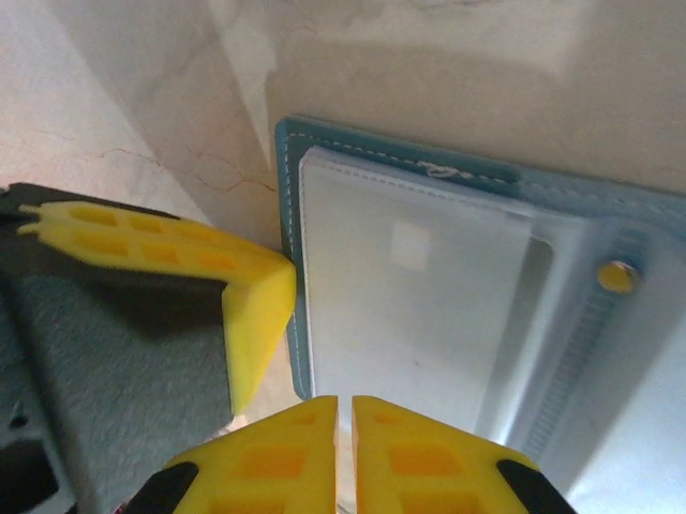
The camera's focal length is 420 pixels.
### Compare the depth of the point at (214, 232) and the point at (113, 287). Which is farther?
The point at (214, 232).

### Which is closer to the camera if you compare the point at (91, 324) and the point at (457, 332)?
The point at (91, 324).

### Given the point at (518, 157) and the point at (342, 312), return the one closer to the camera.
The point at (518, 157).

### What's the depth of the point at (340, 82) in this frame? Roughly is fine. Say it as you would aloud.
Nine centimetres.

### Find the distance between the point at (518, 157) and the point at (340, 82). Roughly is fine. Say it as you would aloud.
Four centimetres.

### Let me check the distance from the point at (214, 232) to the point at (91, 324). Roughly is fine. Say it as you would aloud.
Five centimetres.

